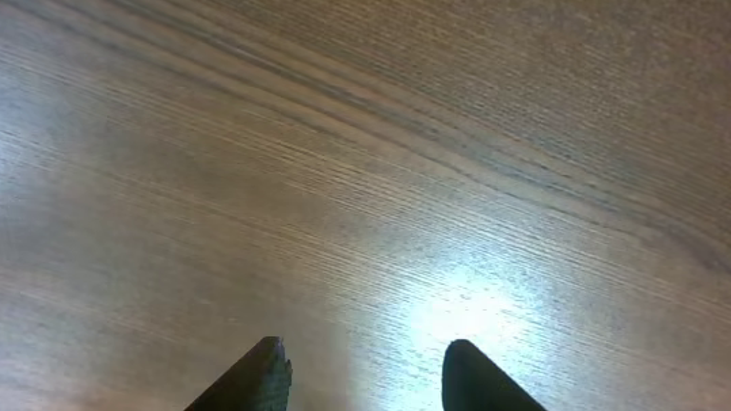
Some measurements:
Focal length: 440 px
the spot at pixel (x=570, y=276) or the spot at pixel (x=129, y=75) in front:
spot at pixel (x=129, y=75)
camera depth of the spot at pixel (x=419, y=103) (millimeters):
228
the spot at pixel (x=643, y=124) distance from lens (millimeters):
230
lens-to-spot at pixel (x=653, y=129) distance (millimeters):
231
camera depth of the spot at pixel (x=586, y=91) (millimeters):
224
